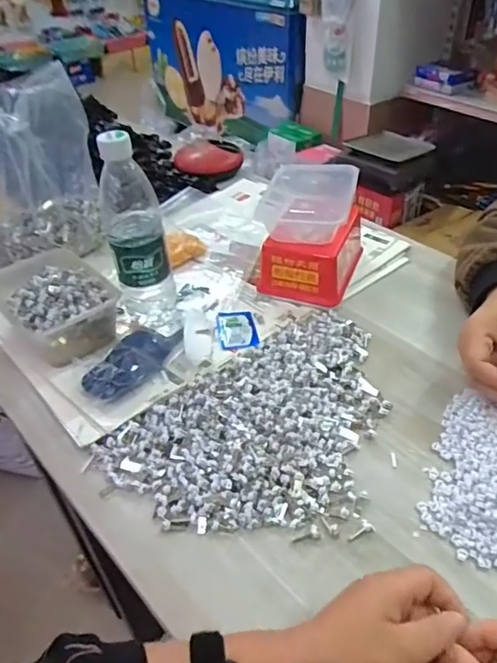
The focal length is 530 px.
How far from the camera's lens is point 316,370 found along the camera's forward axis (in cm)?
58.3

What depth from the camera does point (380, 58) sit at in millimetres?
1930

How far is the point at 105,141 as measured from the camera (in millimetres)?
518

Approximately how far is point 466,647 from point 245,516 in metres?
0.194

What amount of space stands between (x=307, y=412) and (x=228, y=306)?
0.679 feet

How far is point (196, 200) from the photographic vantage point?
2.908 feet

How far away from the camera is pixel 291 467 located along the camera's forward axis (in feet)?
1.603

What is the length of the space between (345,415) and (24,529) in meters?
1.204

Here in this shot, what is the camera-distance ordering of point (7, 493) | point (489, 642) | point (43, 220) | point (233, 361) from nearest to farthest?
1. point (489, 642)
2. point (233, 361)
3. point (43, 220)
4. point (7, 493)

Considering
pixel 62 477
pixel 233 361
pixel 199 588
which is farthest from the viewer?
pixel 233 361

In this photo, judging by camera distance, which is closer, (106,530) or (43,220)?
(106,530)

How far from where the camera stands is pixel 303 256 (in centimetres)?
65.4

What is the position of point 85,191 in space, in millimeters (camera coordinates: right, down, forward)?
(-225, -193, 744)

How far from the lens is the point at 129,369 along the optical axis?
1.864 feet

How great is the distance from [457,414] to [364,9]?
1.764 meters

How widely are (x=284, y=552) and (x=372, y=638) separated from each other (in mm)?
129

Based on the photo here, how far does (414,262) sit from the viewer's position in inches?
29.51

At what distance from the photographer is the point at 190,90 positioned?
263.4 centimetres

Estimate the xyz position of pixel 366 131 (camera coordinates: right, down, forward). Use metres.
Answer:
(0.455, -0.769, 2.053)

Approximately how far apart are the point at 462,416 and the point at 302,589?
240 mm

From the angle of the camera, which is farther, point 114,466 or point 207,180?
point 207,180

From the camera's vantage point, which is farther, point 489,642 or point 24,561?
point 24,561

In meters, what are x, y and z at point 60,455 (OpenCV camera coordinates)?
(-0.182, 0.120, 0.516)
